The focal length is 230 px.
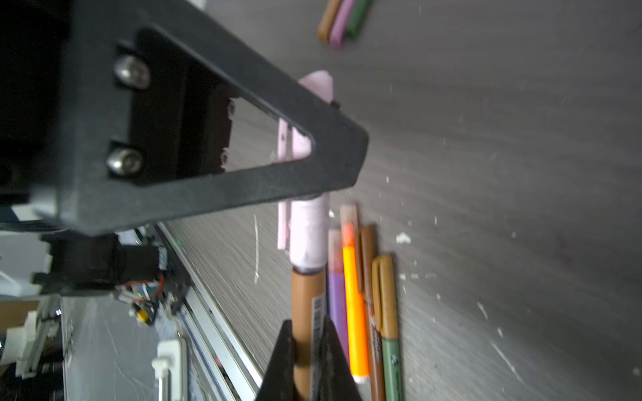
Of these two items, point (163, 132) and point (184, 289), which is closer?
point (163, 132)

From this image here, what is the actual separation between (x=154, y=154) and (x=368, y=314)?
0.176 metres

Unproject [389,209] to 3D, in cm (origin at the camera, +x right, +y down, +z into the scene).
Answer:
(7.1, 0.6, 19.5)

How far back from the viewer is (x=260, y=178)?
63 mm

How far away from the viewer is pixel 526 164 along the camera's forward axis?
0.149m

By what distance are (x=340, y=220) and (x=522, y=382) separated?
154 mm

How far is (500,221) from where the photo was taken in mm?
152

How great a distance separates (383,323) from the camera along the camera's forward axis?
17.0cm

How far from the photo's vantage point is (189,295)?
34.7 cm

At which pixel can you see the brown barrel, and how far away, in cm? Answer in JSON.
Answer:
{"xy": [305, 294], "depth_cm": 7.6}

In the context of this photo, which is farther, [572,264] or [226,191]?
[572,264]

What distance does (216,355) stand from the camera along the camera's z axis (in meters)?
0.290

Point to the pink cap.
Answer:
(309, 229)

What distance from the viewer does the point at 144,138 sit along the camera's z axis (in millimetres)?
63

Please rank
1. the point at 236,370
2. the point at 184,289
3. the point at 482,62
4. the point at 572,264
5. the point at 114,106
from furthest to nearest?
the point at 184,289
the point at 236,370
the point at 482,62
the point at 572,264
the point at 114,106

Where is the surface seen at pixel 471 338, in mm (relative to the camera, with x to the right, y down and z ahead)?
(109, 85, 149)

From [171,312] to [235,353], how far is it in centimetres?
14.7

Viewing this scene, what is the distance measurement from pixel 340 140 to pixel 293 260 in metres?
0.040

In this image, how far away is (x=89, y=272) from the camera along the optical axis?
0.982 ft
